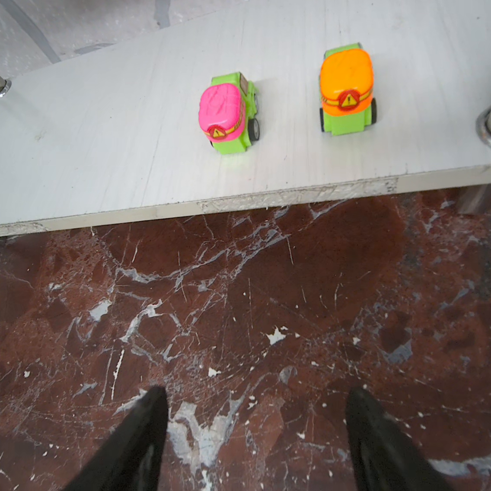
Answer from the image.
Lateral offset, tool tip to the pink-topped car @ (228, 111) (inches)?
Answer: 0.4 in to the left
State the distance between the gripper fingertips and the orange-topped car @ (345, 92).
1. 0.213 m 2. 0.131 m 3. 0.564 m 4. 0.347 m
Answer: 2
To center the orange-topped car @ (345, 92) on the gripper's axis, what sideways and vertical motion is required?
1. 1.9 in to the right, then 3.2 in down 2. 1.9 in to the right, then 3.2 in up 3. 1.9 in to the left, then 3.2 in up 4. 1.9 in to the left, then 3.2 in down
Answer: 2
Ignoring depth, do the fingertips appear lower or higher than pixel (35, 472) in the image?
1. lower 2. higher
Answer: 2
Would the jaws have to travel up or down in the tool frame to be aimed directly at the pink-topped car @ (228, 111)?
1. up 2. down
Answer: 1
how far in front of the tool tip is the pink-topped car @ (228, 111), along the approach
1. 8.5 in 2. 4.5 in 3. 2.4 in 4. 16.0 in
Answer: 2
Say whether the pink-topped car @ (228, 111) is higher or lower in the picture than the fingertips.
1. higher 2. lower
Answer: 1
